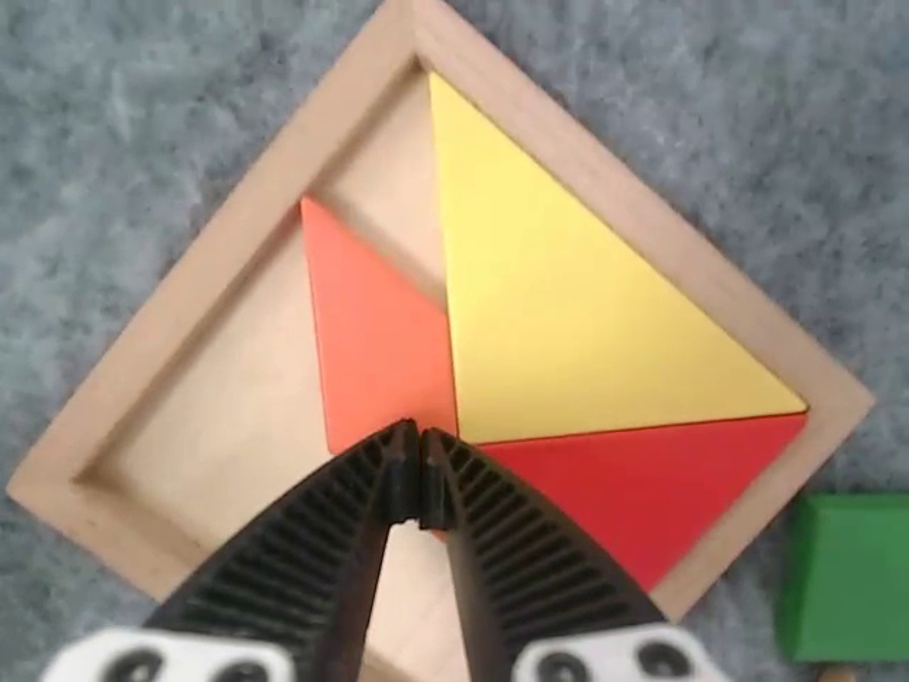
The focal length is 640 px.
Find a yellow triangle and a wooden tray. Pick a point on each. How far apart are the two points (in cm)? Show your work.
Yellow triangle: pixel (575, 340), depth ≈ 12.2 cm
Wooden tray: pixel (191, 426), depth ≈ 12.5 cm
Difference in the image plane ≈ 7.6 cm
Depth difference = 12.5 − 12.2 = 0.3 cm
Total distance = √(difference in the image plane² + depth difference²) = √(7.6² + 0.3²) = 7.6 cm
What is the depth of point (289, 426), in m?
0.13
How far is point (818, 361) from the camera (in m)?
0.12
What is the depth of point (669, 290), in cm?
12.1
